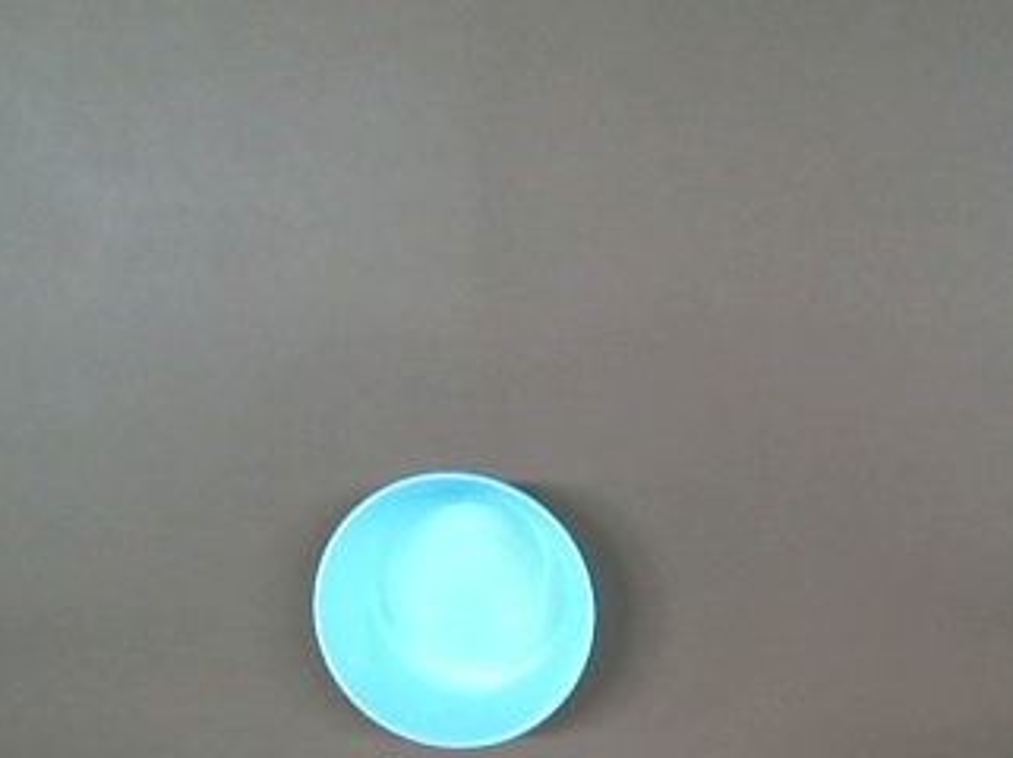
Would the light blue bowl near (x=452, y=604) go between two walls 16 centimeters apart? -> yes
